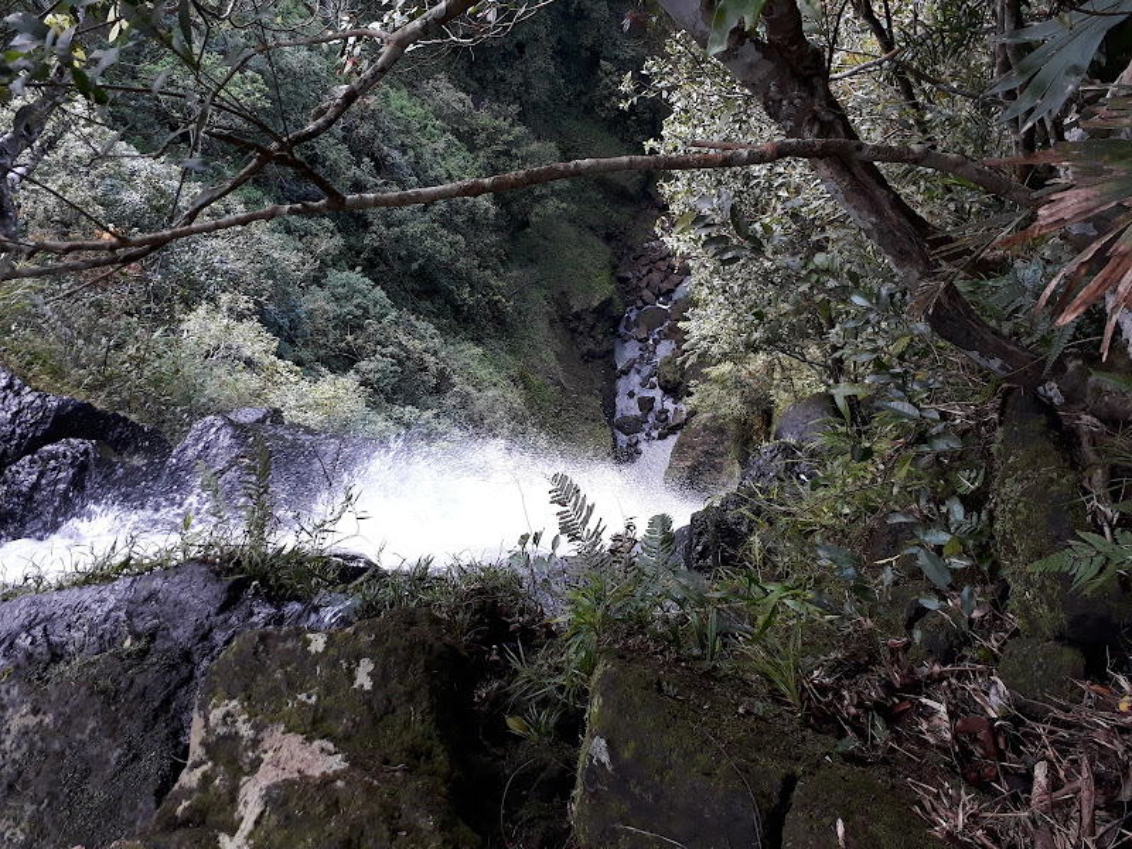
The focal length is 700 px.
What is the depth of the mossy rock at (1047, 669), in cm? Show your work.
Endpoints: (997, 669), (1085, 669)
Physical size ~ 22.0 cm
Size in the image = 1085 - 997 = 88 px
Depth = focal length * physical size / size in the image = 700 * 22.0 / 88 = 175.0 cm
